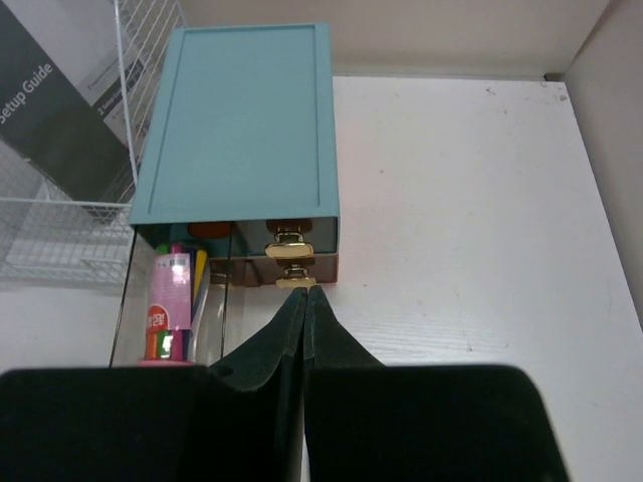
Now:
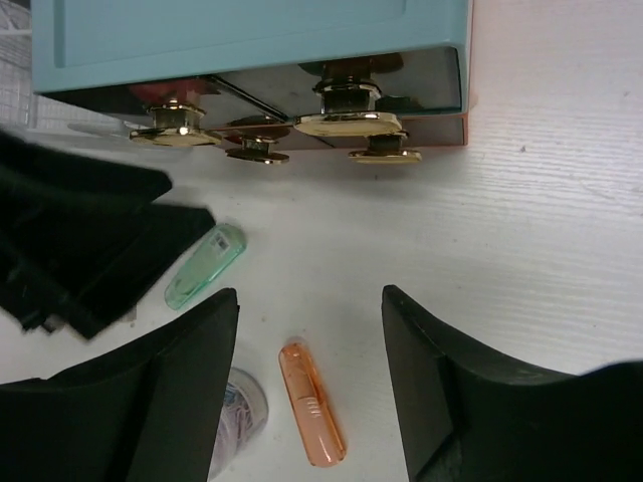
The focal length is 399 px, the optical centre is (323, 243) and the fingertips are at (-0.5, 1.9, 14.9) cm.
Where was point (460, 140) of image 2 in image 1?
[333, 277]
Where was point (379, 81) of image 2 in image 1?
[302, 233]
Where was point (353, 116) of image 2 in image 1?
[292, 244]
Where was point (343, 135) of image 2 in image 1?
[283, 258]
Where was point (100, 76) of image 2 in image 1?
[173, 218]
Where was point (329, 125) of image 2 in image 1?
[280, 249]
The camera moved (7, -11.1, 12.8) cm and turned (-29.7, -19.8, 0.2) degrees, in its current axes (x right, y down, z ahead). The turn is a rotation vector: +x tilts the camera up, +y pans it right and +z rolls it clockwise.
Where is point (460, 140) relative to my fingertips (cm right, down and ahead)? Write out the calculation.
In image 1: (333, 277)
Lens distortion: small
With the camera's turn undone = (333, 277) rotated by (29.7, 19.8, -0.2) degrees = (490, 50)
Disparity in y = 50 - 140 = -90 px
Pixels from centre = 50 - 243 = -193 px
Depth = (focal length · move down - pixels from centre · move ahead) / disparity = (399 · (-11.1) - (-193) · 12.8) / (-90) = (-4428.9 - (-2470.4)) / (-90) = -1958.5 / (-90) = 21.8 cm
Right of the camera = (x - centre x) · depth / focal length = (460 - 323) · 21.8 / 399 = 7.5 cm
Down from the camera = (y - centre y) · depth / focal length = (140 - 243) · 21.8 / 399 = -5.6 cm
From the fingertips = (right, down, depth) - fingertips = (7.5, -5.6, 21.8) - (-0.5, 1.9, 14.9) = (8.0, -7.5, 6.9) cm
Between the fingers? no
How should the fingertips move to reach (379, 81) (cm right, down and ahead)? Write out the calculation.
In image 1: (302, 233)
Lens distortion: small
With the camera's turn undone = (302, 233) rotated by (29.7, 19.8, -0.2) degrees = (455, -7)
Disparity in y = -7 - 81 = -88 px
Pixels from centre = -7 - 243 = -250 px
Depth = (focal length · move down - pixels from centre · move ahead) / disparity = (399 · (-11.1) - (-250) · 12.8) / (-88) = (-4428.9 - (-3200)) / (-88) = -1228.9 / (-88) = 14.0 cm
Right of the camera = (x - centre x) · depth / focal length = (379 - 323) · 14.0 / 399 = 2.0 cm
Down from the camera = (y - centre y) · depth / focal length = (81 - 243) · 14.0 / 399 = -5.7 cm
From the fingertips = (right, down, depth) - fingertips = (2.0, -5.7, 14.0) - (-0.5, 1.9, 14.9) = (2.5, -7.6, -0.9) cm
Between the fingers? no
